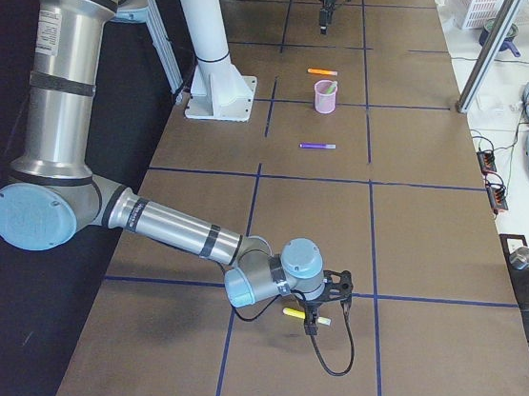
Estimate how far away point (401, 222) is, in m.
1.147
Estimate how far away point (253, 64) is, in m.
1.625
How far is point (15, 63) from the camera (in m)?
0.748
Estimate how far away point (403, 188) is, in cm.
122.7
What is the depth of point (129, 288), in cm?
101.9
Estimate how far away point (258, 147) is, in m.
1.333
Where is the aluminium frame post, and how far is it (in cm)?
(489, 59), 123.3 cm
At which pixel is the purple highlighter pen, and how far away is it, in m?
(320, 146), 1.329 m
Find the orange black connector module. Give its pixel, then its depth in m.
(486, 159), 1.385 m
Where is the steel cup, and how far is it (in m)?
(521, 257), 1.082 m
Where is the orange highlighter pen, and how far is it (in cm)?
(315, 70), 158.4 cm
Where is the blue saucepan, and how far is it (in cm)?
(510, 45), 176.5 cm
